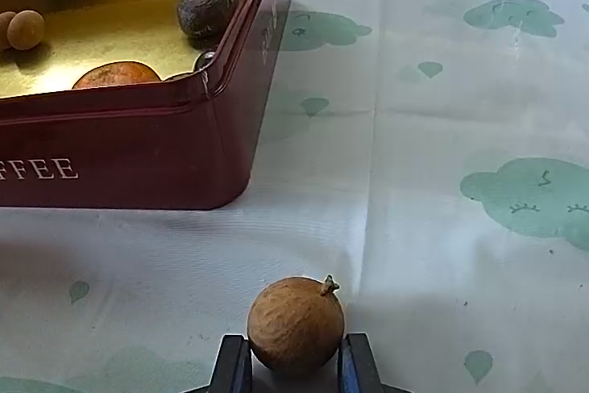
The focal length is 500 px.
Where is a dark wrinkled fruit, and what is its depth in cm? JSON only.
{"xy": [204, 10], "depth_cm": 23.2}
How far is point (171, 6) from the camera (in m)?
0.28
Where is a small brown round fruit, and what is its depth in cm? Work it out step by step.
Position in the image: (297, 319)
Edge pixels: (294, 277), (296, 375)
Size in the image = sqrt((296 - 294)**2 + (375 - 277)**2) = 98 px
Physical size ~ 2.4 cm
Distance = focal length * physical size / size in the image = 500 * 2.4 / 98 = 12.2 cm
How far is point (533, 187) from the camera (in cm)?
16.4
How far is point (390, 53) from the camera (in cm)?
22.4
